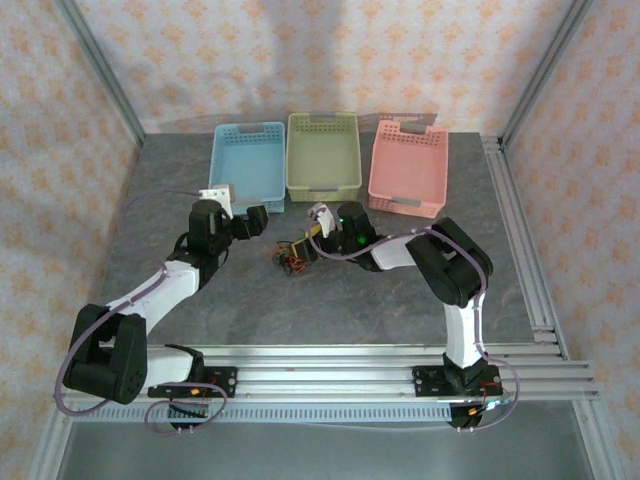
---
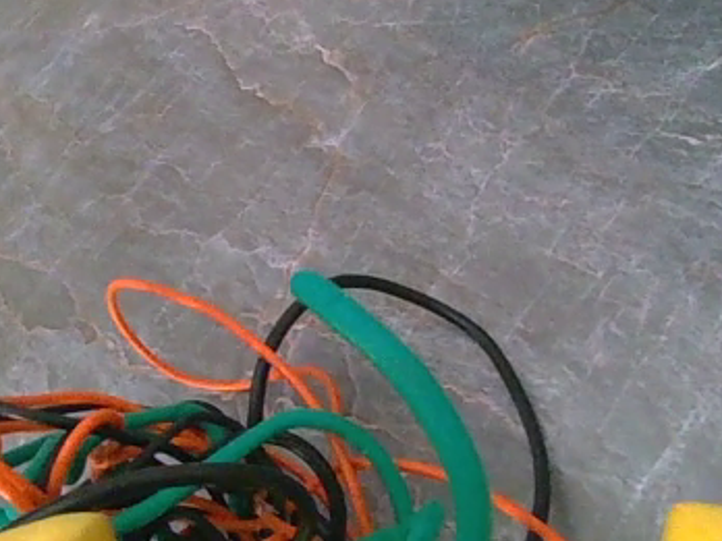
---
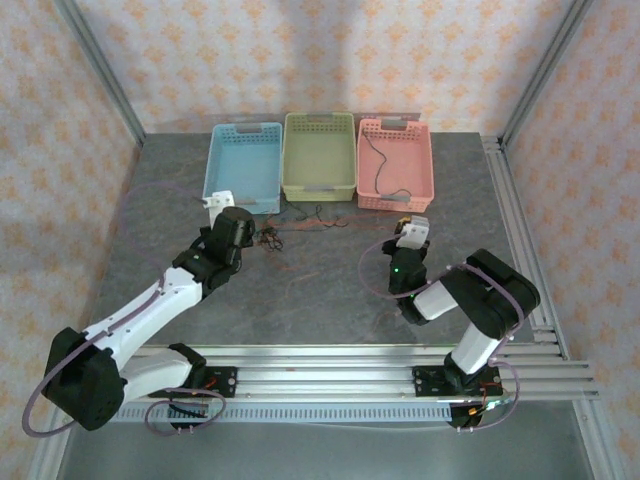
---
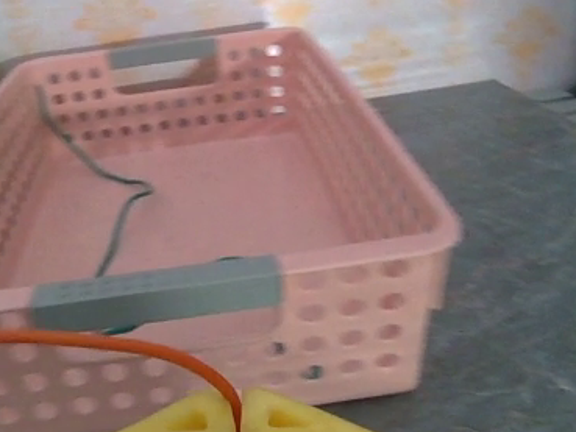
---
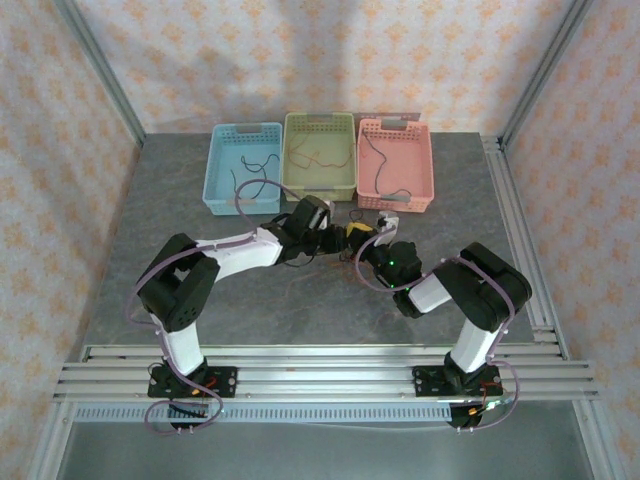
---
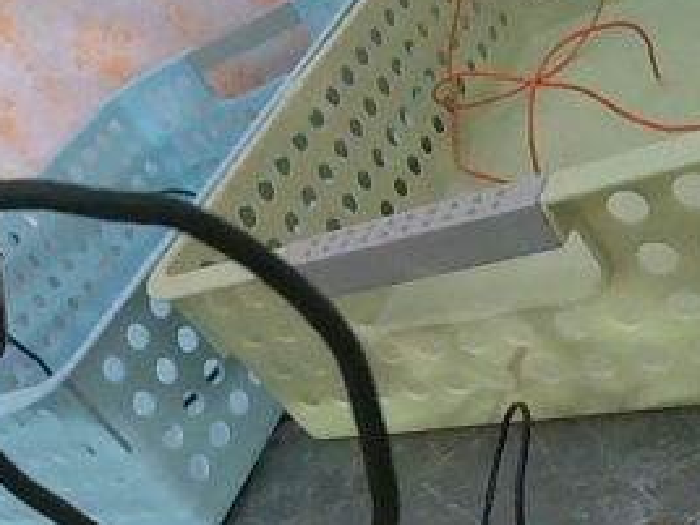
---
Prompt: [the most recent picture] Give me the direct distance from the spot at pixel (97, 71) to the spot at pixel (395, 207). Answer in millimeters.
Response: ~347 mm.

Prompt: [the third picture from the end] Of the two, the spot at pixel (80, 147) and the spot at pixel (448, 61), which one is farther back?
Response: The spot at pixel (448, 61).

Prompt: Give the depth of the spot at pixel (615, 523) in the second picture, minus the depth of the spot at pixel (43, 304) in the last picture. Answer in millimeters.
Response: -395 mm.

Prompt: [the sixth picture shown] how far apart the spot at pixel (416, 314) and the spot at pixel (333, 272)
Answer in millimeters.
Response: ~28 mm.

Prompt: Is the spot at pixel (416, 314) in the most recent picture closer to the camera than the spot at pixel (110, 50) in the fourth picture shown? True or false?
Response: True.

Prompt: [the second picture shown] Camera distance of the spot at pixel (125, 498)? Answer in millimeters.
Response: ~110 mm.

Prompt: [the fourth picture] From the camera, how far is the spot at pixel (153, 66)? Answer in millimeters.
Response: ~446 mm.

